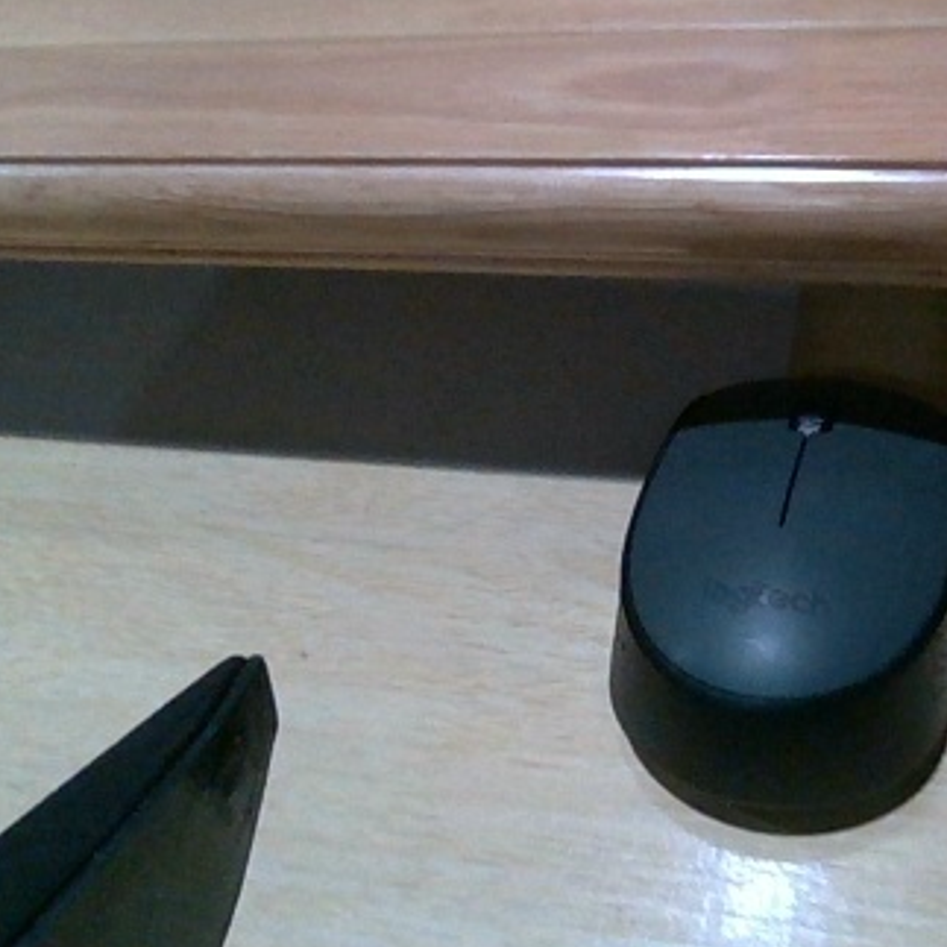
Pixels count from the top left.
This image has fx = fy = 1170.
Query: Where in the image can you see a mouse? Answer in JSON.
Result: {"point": [793, 590]}
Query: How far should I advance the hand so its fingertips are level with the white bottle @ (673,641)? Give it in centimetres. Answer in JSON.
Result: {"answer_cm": null}
